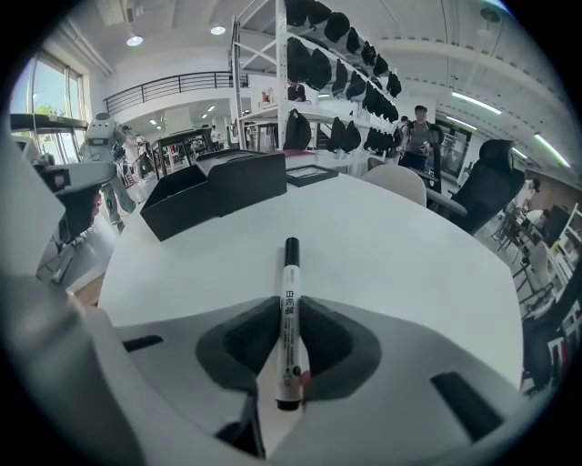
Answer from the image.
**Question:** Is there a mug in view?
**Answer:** no

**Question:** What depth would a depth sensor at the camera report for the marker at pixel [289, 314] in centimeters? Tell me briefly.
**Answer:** Roughly 9.8 centimetres.

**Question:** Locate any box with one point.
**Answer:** [214, 190]

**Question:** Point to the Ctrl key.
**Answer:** I can't tell, because I don't see any Ctrl key.

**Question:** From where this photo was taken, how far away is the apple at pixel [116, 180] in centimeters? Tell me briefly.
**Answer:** The camera can't see the apple from here.

